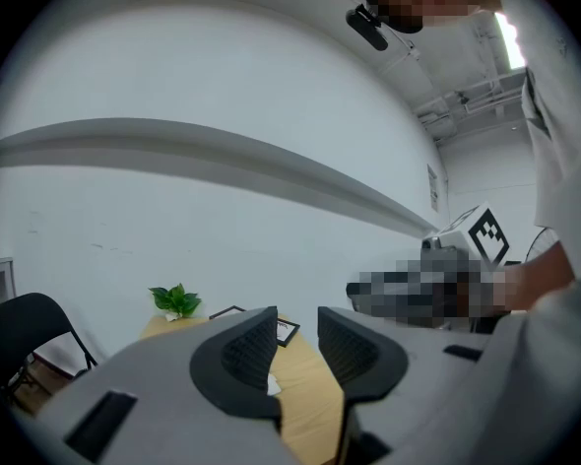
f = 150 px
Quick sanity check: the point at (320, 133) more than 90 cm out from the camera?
no

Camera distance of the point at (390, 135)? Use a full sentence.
The camera is separated from the point at (390, 135) by 98.3 cm.

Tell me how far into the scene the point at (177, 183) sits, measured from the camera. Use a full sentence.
The distance from the camera to the point at (177, 183) is 54.6 cm.

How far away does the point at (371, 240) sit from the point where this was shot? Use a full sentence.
The distance from the camera to the point at (371, 240) is 102.5 cm.

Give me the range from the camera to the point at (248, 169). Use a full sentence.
The point at (248, 169) appears at a camera distance of 67.3 cm.

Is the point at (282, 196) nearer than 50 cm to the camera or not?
no

